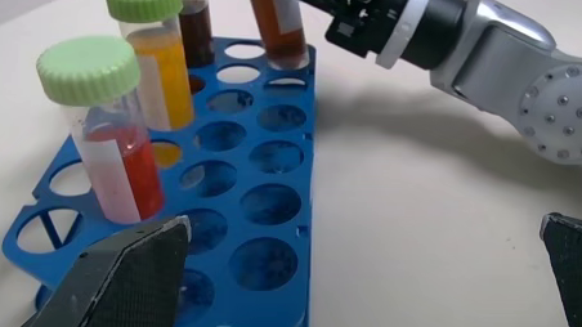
### Grasp planning: width of the green cap at [92, 71]? Tell me briefly.
To fit around the green cap at [92, 71], the fingers should spread 3.3 centimetres.

### Can you tell how far the green cap at [92, 71] is from the camera? Tell me briefly.
The green cap at [92, 71] appears at a camera distance of 17.5 centimetres.

